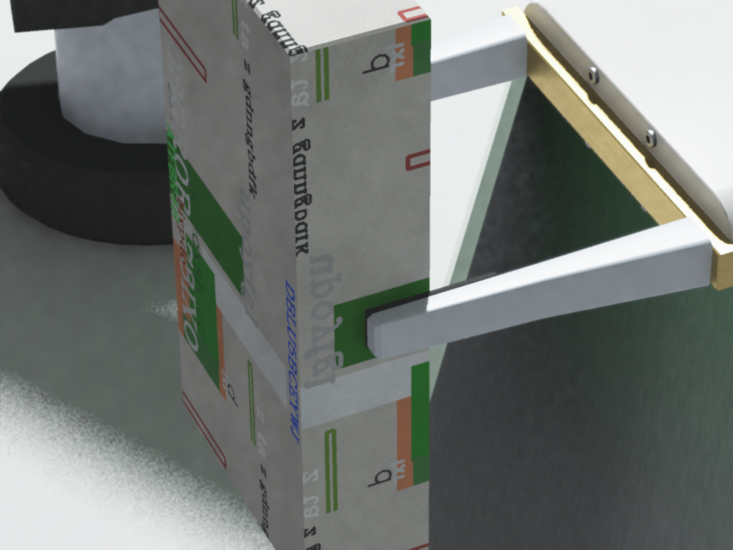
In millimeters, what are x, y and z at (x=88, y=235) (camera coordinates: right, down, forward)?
(-118, -17, 1279)

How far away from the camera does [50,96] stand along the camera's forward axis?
4.338ft

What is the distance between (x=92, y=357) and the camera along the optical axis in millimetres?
1206

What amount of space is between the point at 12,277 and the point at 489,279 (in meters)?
0.496

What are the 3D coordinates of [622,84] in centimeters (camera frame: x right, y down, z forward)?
(7.2, -5.4, 85.3)

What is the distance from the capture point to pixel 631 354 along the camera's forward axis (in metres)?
2.490

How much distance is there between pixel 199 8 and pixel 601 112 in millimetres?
133

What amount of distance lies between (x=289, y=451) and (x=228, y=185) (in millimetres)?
75

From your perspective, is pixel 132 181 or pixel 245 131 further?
pixel 132 181

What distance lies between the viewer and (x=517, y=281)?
2.615 ft

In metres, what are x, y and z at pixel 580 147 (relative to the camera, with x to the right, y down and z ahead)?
(0.198, -0.118, 2.793)

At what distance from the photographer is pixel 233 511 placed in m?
1.116

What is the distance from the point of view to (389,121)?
75.6cm

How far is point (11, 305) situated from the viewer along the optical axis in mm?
1241

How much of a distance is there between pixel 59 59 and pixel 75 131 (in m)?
0.032

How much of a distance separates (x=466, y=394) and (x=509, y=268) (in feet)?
0.657

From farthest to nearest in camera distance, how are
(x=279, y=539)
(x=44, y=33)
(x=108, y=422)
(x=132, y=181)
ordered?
(x=44, y=33), (x=132, y=181), (x=108, y=422), (x=279, y=539)

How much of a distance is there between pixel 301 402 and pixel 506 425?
63.47 inches

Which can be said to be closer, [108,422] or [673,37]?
[673,37]

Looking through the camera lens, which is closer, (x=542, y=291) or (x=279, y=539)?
(x=542, y=291)

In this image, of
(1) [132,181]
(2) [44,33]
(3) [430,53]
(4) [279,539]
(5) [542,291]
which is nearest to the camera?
(3) [430,53]

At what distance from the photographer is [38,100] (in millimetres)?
1319

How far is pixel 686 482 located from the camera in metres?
2.334
